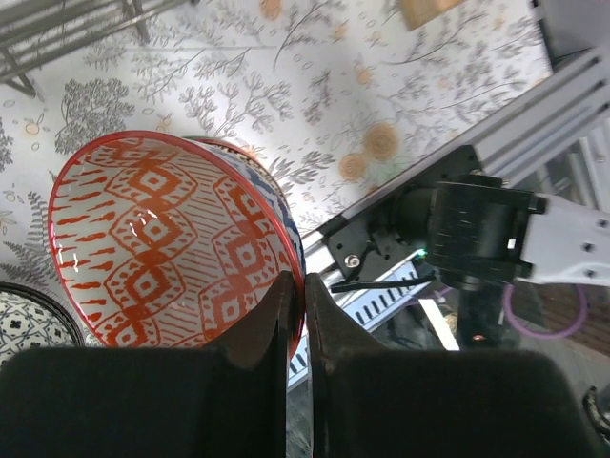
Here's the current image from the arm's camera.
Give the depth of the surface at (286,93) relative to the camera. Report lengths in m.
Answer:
Approximately 0.345 meters.
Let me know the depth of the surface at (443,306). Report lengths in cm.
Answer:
Approximately 43.7 centimeters.
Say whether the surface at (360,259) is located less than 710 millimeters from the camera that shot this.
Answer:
Yes.
